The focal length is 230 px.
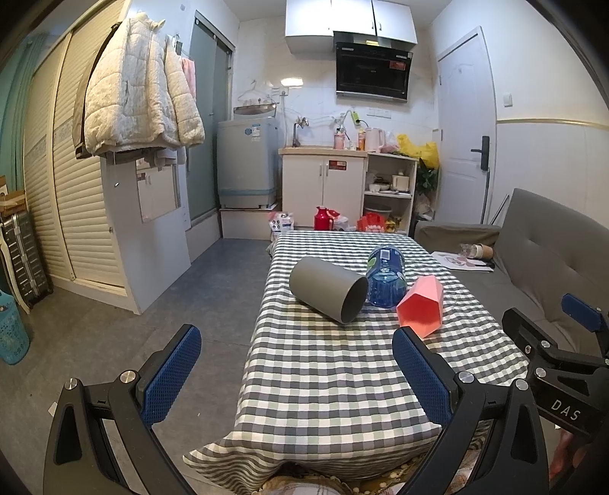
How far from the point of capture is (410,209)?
1.976 meters

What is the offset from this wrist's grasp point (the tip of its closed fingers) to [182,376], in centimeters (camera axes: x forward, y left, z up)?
(-4.8, 4.8, -1.4)

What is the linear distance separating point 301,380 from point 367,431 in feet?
0.303

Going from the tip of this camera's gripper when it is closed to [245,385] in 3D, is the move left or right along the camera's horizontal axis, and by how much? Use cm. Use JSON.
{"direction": "left", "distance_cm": 5.5}

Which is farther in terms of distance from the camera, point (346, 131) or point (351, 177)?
point (346, 131)

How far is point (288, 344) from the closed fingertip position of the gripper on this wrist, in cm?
16.5

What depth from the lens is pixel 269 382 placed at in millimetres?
225

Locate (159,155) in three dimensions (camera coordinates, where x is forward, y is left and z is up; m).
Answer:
(1.009, 0.733, 0.562)

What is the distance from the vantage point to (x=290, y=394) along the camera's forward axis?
0.697 ft

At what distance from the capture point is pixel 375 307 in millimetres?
349

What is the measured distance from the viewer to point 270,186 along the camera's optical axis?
1.942 m

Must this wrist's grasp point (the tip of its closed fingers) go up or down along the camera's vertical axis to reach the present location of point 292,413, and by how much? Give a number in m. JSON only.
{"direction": "down", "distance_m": 0.112}

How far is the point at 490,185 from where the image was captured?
1.108m

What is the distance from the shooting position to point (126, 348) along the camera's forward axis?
0.820m

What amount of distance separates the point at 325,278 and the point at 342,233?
1.242 ft

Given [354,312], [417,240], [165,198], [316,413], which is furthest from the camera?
[165,198]

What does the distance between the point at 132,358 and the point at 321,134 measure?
2.335m

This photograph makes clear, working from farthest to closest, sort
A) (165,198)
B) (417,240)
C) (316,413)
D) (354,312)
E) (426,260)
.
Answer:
(165,198) → (417,240) → (426,260) → (354,312) → (316,413)

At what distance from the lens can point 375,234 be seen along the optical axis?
2.174 feet

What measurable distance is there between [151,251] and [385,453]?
1361 millimetres

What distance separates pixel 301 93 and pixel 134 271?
2162mm

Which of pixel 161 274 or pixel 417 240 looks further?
pixel 161 274

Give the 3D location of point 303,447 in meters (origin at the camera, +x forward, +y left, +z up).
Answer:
(0.157, -0.006, -0.163)

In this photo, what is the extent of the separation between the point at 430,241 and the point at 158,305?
1.516m

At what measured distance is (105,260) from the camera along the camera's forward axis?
3.096ft

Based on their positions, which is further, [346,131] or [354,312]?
[346,131]

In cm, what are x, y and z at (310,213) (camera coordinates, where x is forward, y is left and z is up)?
(203.3, -12.8, 41.7)
